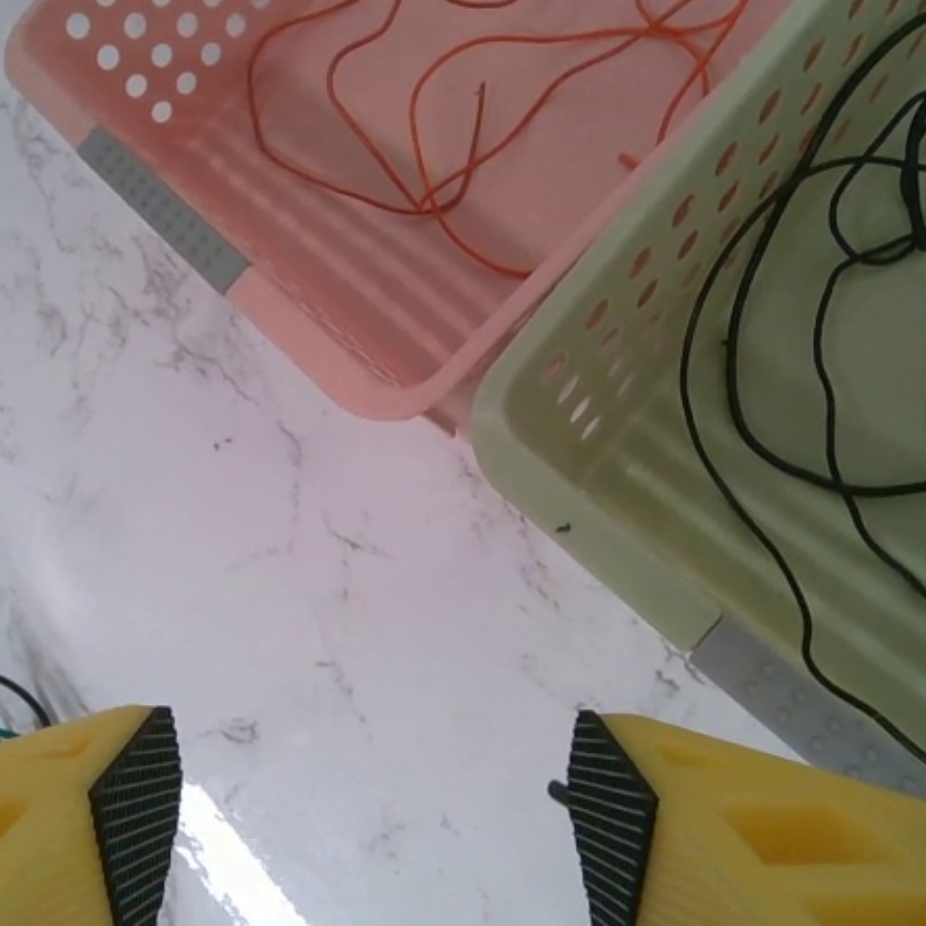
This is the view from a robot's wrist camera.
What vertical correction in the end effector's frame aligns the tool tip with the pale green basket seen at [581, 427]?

21 mm down

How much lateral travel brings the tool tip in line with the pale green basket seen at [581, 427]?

54 mm to the right

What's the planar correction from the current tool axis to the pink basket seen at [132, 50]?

90 mm to the left, 68 mm up

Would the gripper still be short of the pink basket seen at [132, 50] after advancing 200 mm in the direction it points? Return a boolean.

true

